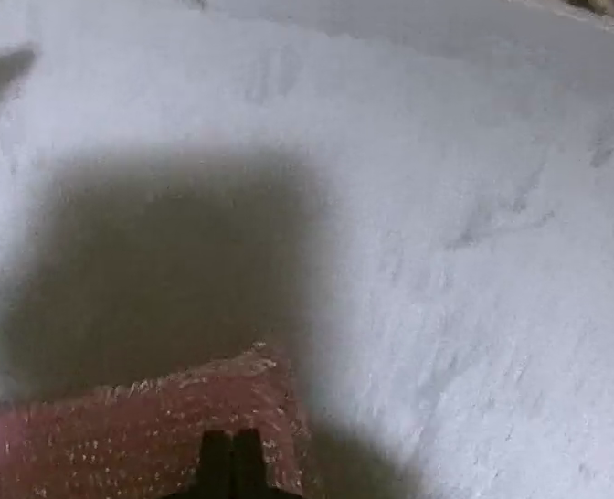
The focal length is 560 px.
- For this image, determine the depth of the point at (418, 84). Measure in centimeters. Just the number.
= 18.8
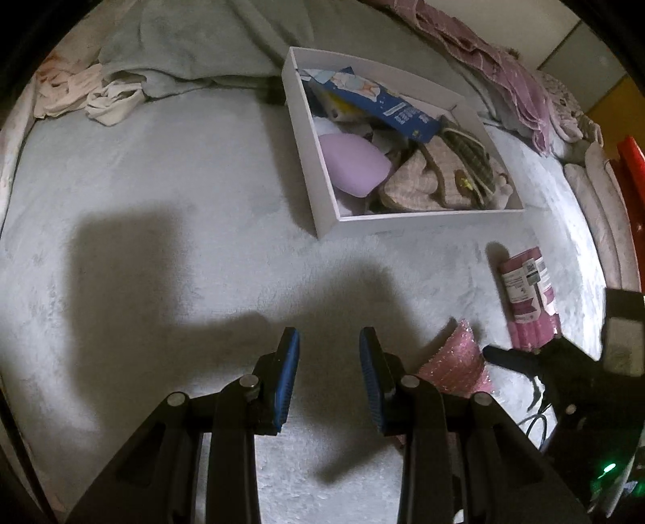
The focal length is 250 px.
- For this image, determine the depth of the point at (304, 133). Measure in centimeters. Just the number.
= 15.9
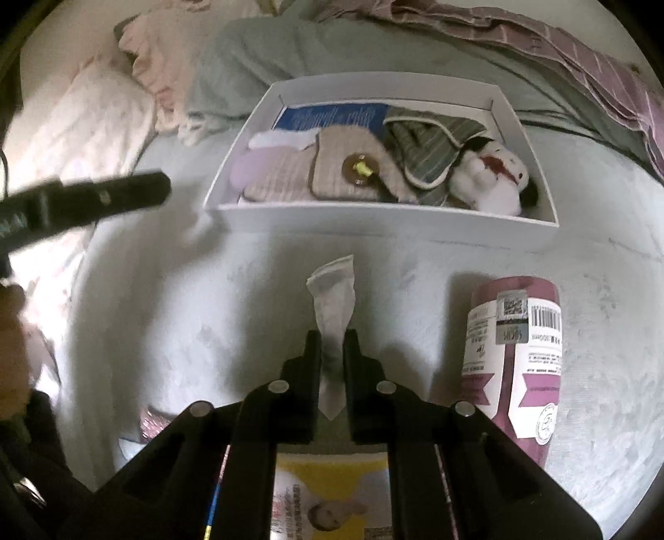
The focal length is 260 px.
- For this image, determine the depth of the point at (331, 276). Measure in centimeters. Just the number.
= 12.5
